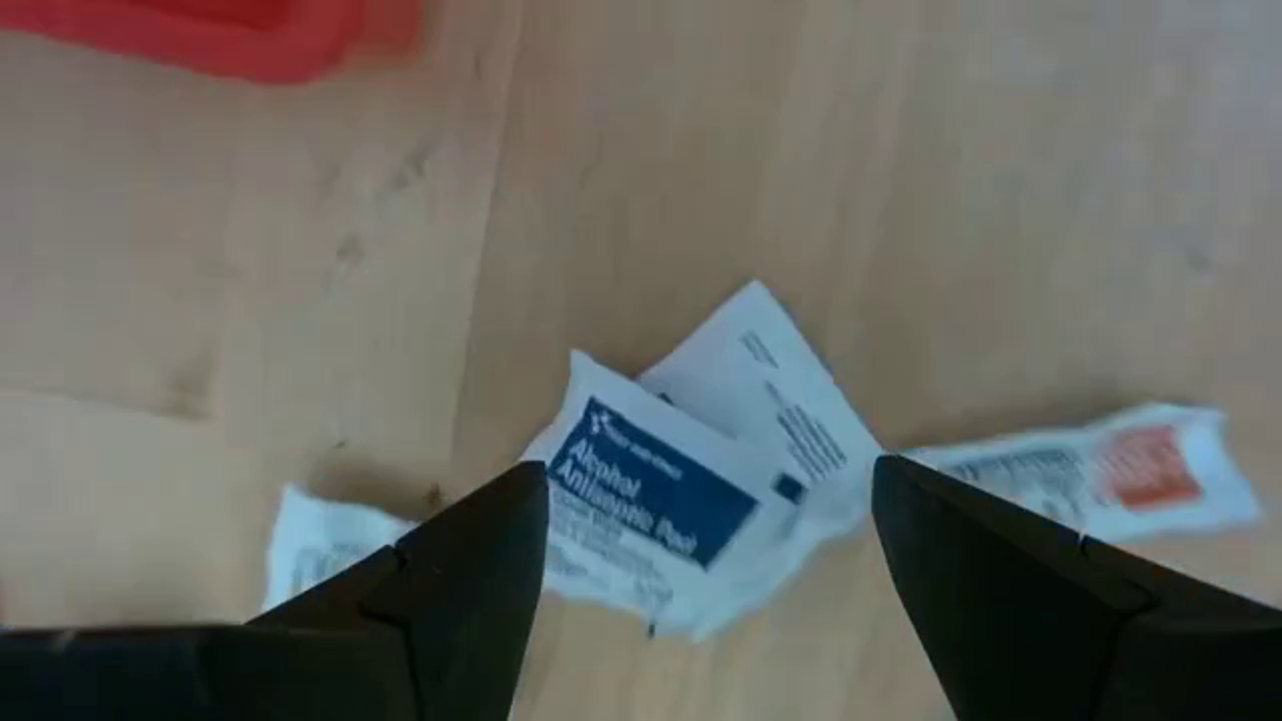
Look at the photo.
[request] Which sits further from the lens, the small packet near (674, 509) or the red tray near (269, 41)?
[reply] the small packet
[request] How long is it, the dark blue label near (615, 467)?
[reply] about 3.5 cm
